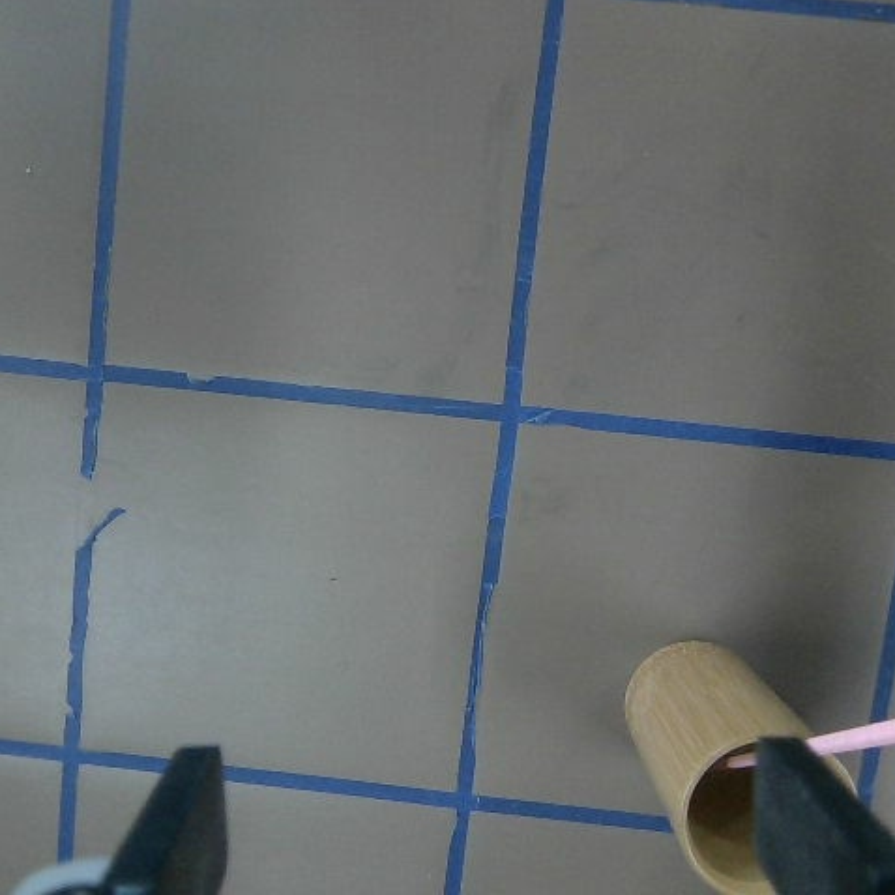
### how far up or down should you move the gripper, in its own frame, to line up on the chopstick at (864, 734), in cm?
down by 7

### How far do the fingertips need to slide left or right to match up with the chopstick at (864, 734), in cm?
right by 16

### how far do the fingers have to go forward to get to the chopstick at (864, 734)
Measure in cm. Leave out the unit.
16

